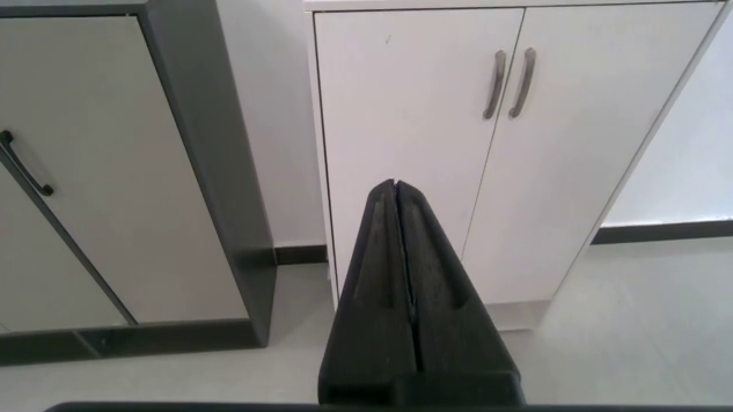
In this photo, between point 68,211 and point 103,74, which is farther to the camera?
point 68,211

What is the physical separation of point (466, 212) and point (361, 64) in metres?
0.303

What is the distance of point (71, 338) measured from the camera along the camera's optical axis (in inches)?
30.83

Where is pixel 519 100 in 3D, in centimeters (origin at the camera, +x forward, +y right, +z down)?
(49.6, 20.0, -13.9)

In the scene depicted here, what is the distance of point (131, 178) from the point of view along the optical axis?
1.740 ft

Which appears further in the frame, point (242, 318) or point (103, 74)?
point (242, 318)

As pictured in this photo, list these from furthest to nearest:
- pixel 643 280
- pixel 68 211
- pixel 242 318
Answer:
1. pixel 643 280
2. pixel 242 318
3. pixel 68 211

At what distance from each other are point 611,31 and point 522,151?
6.94 inches

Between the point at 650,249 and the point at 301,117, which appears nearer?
the point at 301,117

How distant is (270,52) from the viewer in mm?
689

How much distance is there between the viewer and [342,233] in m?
0.639

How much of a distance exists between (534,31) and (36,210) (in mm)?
722

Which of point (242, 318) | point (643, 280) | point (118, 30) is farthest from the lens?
point (643, 280)

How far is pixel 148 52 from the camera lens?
0.425 meters

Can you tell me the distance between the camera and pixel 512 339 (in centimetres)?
88.3

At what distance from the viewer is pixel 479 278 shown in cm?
74.6

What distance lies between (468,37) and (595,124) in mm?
240

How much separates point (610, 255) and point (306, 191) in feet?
2.869

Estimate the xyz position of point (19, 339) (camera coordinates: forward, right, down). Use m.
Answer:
(0.776, -0.722, 0.278)

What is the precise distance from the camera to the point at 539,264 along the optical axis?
73.9 centimetres

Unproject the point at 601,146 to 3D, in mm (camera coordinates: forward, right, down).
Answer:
(559, 348, -88)

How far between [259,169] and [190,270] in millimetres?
280

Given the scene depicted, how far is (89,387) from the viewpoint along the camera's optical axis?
80.7cm
